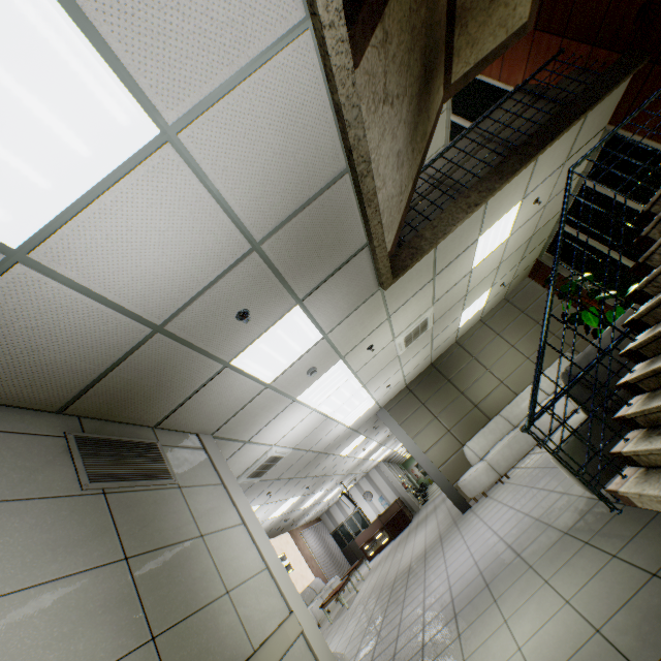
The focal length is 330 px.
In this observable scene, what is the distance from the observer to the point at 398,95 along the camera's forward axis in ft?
10.8

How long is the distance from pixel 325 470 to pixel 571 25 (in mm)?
11714

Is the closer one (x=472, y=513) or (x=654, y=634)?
(x=654, y=634)

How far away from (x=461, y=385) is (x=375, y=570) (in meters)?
7.83

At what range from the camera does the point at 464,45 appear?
4.87 meters

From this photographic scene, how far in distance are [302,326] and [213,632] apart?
2720mm

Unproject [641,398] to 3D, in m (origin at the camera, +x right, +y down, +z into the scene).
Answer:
(2.88, 0.63, 3.06)

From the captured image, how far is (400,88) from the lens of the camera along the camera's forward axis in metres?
3.31

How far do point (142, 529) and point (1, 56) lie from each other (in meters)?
2.77

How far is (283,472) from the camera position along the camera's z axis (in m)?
7.87

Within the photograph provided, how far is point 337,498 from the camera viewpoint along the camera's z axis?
19.0m

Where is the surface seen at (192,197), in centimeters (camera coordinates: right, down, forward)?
(-86, -83, 206)

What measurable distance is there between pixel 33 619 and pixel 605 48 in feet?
28.1

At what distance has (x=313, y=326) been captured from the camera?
4.07 metres

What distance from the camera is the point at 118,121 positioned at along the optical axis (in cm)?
158

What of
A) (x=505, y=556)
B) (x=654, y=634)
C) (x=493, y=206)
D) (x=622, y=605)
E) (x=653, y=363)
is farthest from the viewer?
(x=493, y=206)

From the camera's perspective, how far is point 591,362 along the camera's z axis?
3627mm

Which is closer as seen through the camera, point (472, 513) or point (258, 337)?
point (258, 337)

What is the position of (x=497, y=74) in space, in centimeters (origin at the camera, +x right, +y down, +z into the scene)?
(330, -505, 653)

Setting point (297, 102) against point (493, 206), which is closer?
point (297, 102)

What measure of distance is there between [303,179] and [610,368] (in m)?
3.83

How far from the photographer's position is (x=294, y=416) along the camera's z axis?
18.9 ft

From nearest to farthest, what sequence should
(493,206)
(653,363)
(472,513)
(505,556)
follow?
(653,363), (505,556), (493,206), (472,513)
